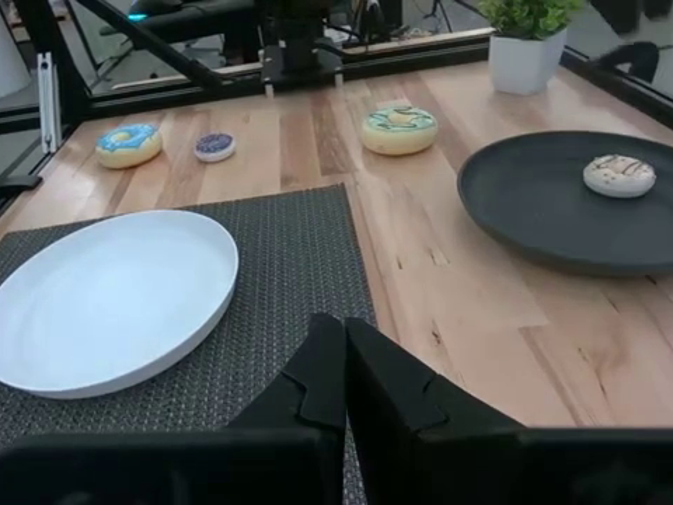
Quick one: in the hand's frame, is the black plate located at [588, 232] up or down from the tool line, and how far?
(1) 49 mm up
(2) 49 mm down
(2) 49 mm down
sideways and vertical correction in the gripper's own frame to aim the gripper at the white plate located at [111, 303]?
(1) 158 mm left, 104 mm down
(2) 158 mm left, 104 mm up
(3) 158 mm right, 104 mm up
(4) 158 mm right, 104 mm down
(1) 158 mm left, 104 mm down
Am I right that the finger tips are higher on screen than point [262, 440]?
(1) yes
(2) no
(1) yes
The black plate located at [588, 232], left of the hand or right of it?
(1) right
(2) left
(1) right
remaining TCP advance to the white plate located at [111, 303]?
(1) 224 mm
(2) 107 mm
(1) 224 mm
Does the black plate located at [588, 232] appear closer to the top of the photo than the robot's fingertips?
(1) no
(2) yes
(2) yes
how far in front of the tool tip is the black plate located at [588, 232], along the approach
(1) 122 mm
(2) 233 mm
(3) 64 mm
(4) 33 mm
(2) 233 mm
